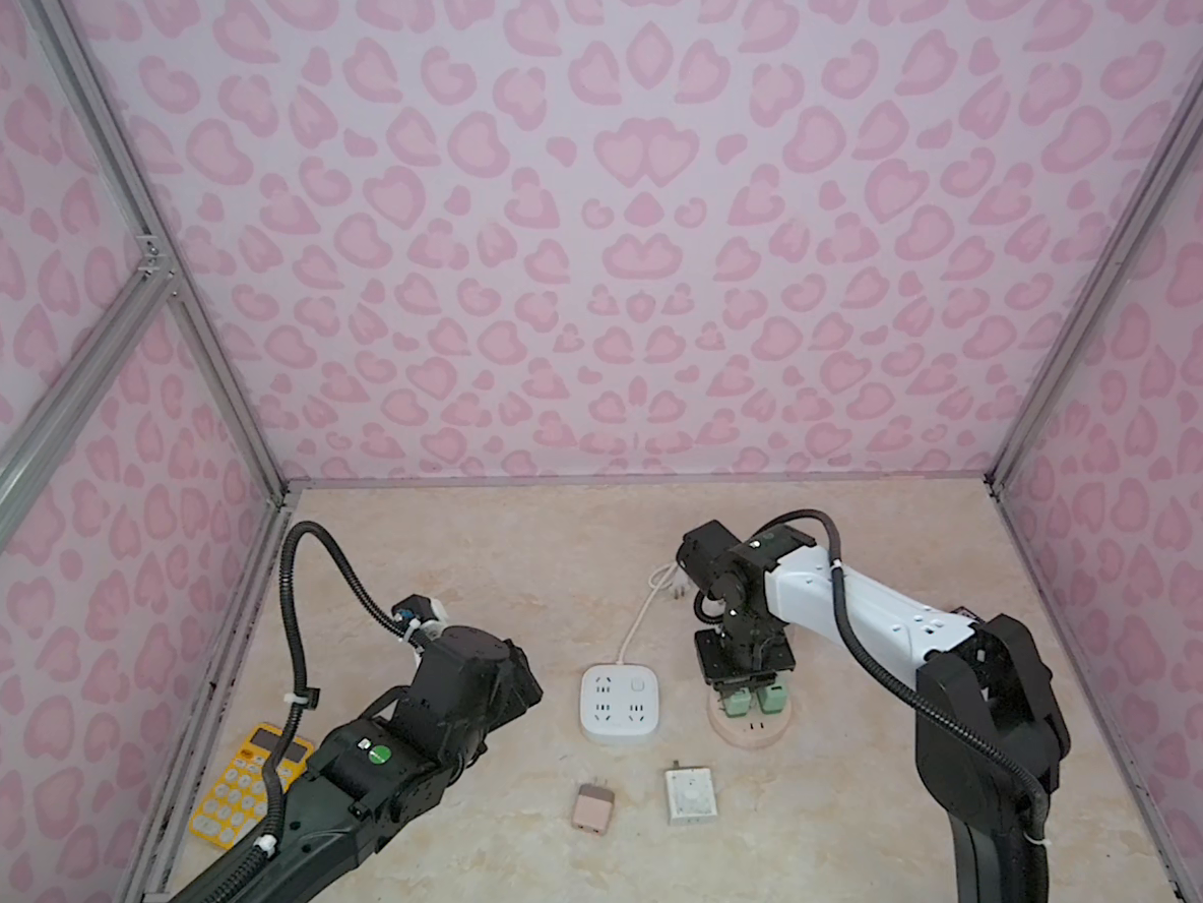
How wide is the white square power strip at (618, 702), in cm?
10.2
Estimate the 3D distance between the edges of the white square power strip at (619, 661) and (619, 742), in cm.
10.4
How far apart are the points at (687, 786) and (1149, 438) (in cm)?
72.1
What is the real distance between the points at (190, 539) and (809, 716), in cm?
86.4
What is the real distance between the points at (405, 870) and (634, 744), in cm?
30.0
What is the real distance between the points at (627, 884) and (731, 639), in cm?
29.9
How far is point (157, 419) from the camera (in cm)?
97.1
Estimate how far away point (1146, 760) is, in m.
0.960
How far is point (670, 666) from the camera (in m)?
1.010
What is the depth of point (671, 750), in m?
0.936
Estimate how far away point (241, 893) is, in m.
0.461
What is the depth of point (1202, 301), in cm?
85.7
